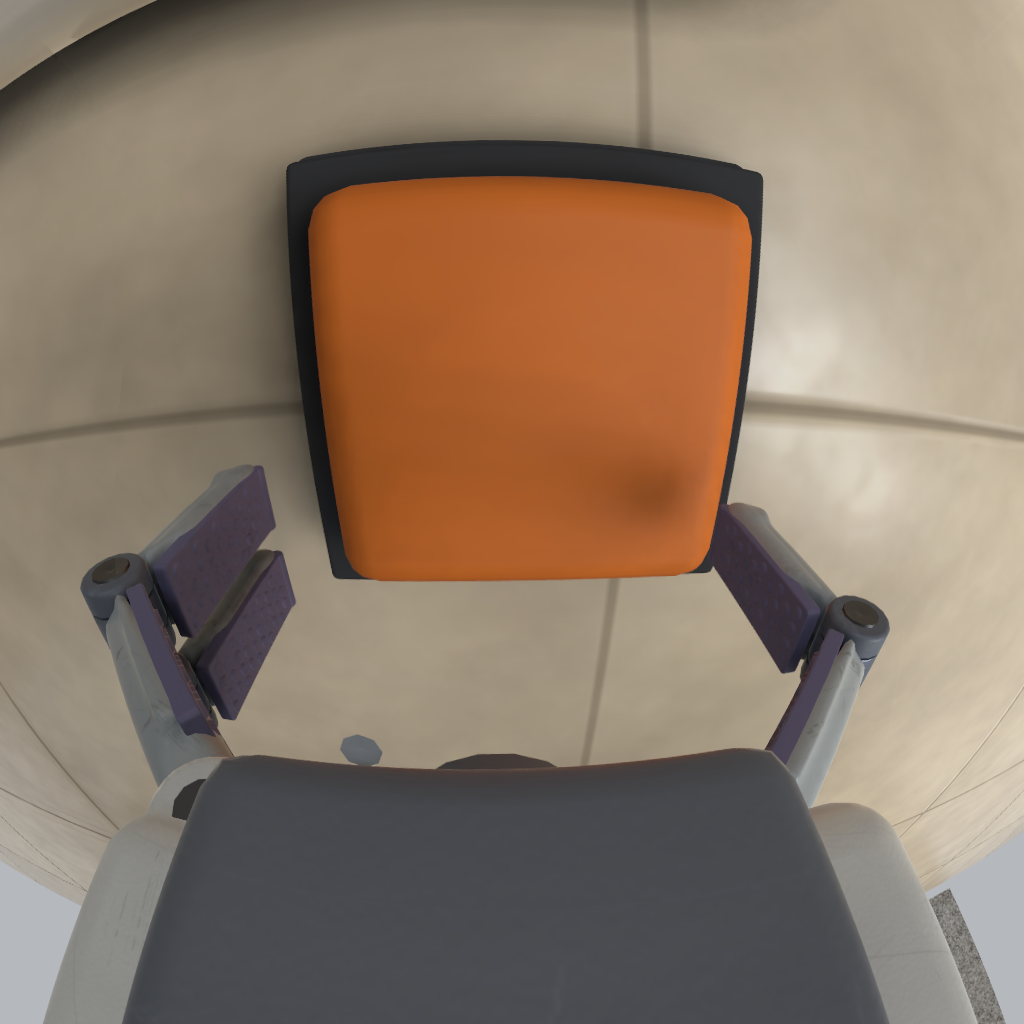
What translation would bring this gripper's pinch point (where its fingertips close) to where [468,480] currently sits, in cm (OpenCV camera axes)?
(-0.9, -1.6, 1.6)

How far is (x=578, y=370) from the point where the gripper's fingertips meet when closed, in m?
0.050

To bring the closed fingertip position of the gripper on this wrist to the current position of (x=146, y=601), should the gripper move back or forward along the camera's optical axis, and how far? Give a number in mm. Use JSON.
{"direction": "back", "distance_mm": 64}

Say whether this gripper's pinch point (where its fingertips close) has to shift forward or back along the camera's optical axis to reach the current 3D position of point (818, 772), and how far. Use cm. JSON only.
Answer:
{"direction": "back", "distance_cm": 7.3}

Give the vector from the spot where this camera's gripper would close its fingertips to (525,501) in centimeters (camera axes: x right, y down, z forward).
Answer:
(0.8, -0.9, 1.9)

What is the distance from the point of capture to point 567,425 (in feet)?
0.463

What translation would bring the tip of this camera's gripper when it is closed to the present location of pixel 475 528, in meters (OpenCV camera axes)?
(-0.007, -0.001, 0.023)

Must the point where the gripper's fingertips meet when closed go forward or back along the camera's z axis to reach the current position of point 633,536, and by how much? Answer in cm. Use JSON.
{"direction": "forward", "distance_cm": 2.6}

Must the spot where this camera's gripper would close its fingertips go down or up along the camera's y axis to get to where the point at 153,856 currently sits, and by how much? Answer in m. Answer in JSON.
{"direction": "down", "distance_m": 0.025}

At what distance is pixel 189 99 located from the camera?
0.460 feet

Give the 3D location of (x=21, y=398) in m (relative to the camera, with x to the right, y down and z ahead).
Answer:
(-0.294, -0.068, 0.196)

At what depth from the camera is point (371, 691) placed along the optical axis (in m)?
0.297

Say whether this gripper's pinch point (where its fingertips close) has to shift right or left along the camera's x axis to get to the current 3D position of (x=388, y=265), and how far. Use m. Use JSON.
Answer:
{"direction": "left", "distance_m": 0.028}

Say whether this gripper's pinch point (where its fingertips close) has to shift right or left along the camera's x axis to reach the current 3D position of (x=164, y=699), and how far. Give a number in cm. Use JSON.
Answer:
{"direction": "left", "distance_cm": 4.1}

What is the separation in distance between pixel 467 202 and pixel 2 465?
34.6 centimetres

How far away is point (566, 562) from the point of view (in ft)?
0.533

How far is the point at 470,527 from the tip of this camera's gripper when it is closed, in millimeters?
25

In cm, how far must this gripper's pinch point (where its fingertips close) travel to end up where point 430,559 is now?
3.7

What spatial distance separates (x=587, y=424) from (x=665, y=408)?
0.077ft

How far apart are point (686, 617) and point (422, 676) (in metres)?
0.160
